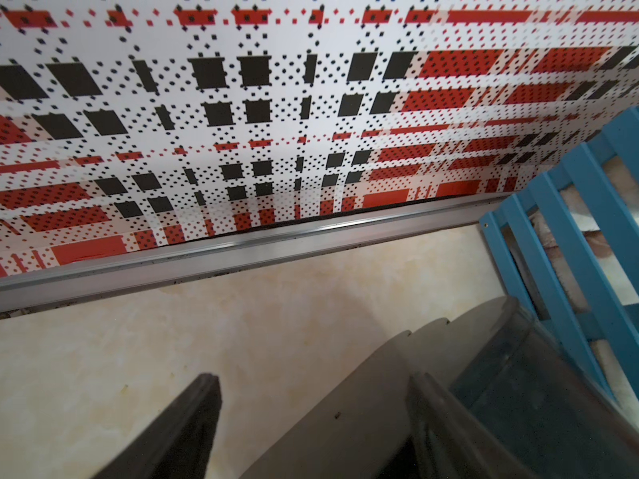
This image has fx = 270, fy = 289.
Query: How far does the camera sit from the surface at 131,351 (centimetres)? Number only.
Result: 25.1
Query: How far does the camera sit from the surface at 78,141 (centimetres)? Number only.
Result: 19.7
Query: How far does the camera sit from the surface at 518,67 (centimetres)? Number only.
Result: 24.1
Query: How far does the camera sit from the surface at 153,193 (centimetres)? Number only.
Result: 26.6
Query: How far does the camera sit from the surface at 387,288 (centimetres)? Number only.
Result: 31.3
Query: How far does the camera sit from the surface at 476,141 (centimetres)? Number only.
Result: 32.8
